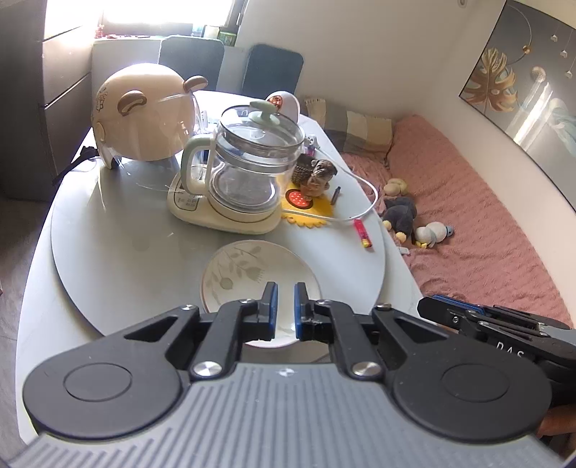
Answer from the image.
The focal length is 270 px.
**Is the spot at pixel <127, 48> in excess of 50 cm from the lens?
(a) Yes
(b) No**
(a)

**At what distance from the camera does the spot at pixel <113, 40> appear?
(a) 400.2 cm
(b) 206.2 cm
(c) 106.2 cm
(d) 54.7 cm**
(c)

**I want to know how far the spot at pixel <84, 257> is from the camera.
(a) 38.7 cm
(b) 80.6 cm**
(a)

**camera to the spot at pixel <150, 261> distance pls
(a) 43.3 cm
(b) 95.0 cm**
(a)

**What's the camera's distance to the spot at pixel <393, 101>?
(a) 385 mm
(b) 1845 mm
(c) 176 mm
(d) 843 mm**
(b)

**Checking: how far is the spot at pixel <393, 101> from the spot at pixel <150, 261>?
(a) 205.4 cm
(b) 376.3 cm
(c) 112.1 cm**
(a)

